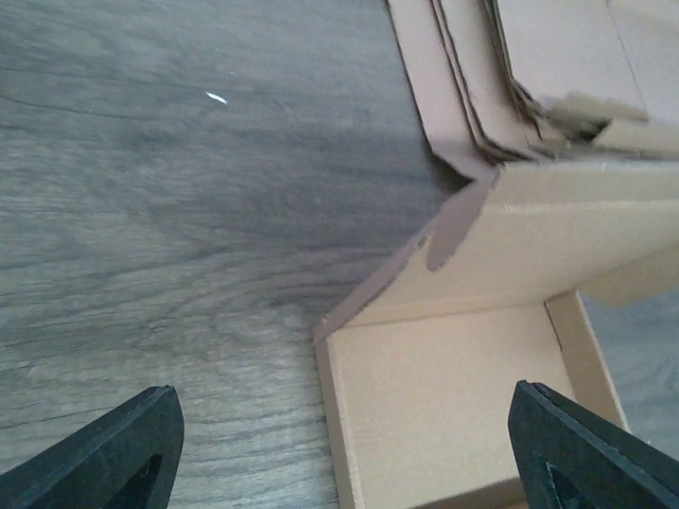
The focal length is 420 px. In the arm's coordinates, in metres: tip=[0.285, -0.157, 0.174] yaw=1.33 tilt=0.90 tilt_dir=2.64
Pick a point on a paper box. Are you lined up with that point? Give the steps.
Paper box: at (472, 312)
Going straight down, the gripper lands at: (257, 430)
Error right in the picture ≈ 0.154 m
Error up in the picture ≈ 0.083 m
Picture right, in the arm's axes = (cos(yaw), sin(yaw)) = (cos(1.33), sin(1.33)) = (0.238, 0.971)
Picture up, in the arm's axes = (-sin(yaw), cos(yaw)) = (-0.971, 0.238)
Move = error right × picture right + error up × picture up = 0.154 × (0.238, 0.971) + 0.083 × (-0.971, 0.238) = (-0.044, 0.169) m
Goal = tip + move = (0.285, -0.157) + (-0.044, 0.169) = (0.241, 0.012) m
Distance to move = √((-0.044)² + 0.169²) = 0.175 m
Lined up (within 0.02 m)? 0.175 ≥ 0.02, so no
